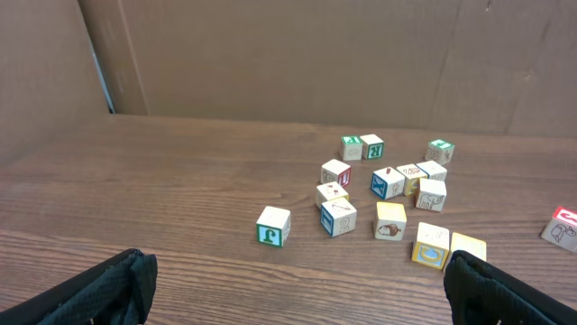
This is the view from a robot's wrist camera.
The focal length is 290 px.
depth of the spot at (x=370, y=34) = 531 millimetres
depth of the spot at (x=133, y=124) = 637 millimetres
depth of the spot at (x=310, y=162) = 483 millimetres
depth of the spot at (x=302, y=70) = 593 millimetres
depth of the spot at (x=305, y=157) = 499 millimetres
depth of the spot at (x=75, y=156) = 513 millimetres
